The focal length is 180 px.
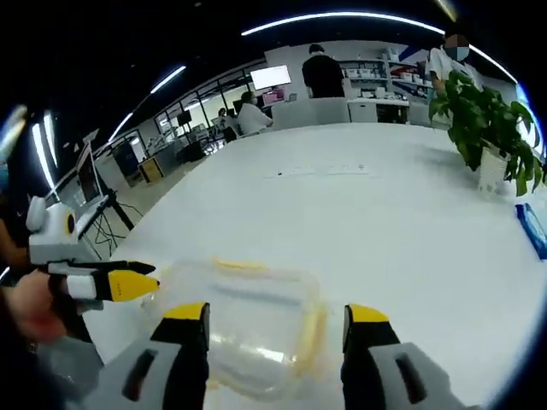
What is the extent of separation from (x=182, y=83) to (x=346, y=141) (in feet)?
19.232

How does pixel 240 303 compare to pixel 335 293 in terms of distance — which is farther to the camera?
pixel 240 303

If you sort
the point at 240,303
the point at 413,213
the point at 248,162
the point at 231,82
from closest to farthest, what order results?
the point at 240,303 → the point at 413,213 → the point at 248,162 → the point at 231,82

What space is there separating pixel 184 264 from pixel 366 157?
52.2cm

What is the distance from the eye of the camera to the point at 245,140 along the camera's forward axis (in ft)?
3.254

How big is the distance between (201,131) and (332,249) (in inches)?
220.31

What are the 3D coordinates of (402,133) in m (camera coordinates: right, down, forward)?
(0.558, -0.371, 0.570)

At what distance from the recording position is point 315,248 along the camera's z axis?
0.253 m

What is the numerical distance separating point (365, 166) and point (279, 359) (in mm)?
445

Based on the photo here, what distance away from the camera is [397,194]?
0.291 m

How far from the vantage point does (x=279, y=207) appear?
1.166 ft

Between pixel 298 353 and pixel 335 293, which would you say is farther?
pixel 335 293

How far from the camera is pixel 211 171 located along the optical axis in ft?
2.230

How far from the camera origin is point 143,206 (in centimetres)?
296.4

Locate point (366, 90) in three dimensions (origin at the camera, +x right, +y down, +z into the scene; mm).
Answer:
(2448, -3458, 3428)

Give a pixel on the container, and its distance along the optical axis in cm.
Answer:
(244,320), 19.1 cm

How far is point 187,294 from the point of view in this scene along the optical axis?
23.9 cm

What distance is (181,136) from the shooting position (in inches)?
175.62
